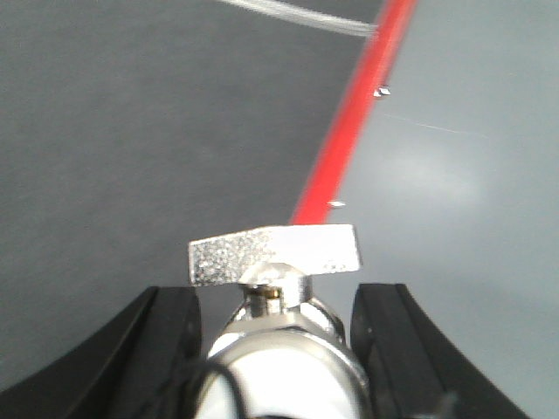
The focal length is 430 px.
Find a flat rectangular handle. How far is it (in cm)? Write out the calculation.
Pixel: (275, 253)
Endpoints: (189, 260), (356, 244)
Apparent span = √((356 − 189)² + (260 − 244)²) = 168 px
True span ≈ 5.7 cm
Depth = focal length × true span / apparent span = 430 × 5.7 / 168 = 14.6 cm
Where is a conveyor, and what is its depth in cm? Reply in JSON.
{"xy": [132, 132], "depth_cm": 52.8}
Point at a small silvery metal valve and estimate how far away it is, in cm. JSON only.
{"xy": [279, 341], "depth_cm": 9.5}
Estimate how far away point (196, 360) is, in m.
0.10
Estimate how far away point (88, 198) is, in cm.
47.0
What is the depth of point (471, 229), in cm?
126.5
